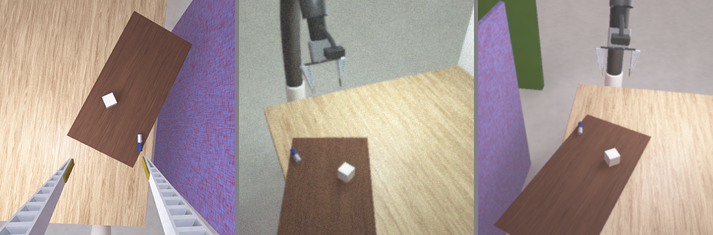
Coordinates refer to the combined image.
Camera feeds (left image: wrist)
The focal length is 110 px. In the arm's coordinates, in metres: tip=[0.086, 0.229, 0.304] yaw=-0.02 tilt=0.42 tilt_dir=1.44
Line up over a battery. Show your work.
Battery: at (140, 142)
Spot straight below the gripper: (109, 134)
Error right in the picture ≈ 0.119 m
Error up in the picture ≈ -0.035 m
Picture right, in the arm's axes = (cos(yaw), sin(yaw)) = (cos(-0.02), sin(-0.02)) = (1.000, -0.020)
Picture up, in the arm's axes = (-sin(yaw), cos(yaw)) = (0.020, 1.000)
Move = error right * picture right + error up * picture up = 0.119 * (1.000, -0.020) + (-0.035) * (0.020, 1.000) = (0.118, -0.037) m
New position = tip + move = (0.086, 0.229) + (0.118, -0.037) = (0.204, 0.192) m
Distance to move = sqrt(0.118^2 + (-0.037)^2) = 0.124 m
Lined up before the move (within 0.02 m)? 0.124 >= 0.02, so no
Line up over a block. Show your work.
Block: at (109, 100)
Spot straight below the gripper: (109, 134)
Error right in the picture ≈ 0.004 m
Error up in the picture ≈ 0.127 m
Picture right, in the arm's axes = (cos(yaw), sin(yaw)) = (cos(-0.02), sin(-0.02)) = (1.000, -0.020)
Picture up, in the arm's axes = (-sin(yaw), cos(yaw)) = (0.020, 1.000)
Move = error right * picture right + error up * picture up = 0.004 * (1.000, -0.020) + 0.127 * (0.020, 1.000) = (0.007, 0.127) m
New position = tip + move = (0.086, 0.229) + (0.007, 0.127) = (0.093, 0.356) m
Distance to move = sqrt(0.007^2 + 0.127^2) = 0.127 m
Lined up before the move (within 0.02 m)? 0.127 >= 0.02, so no
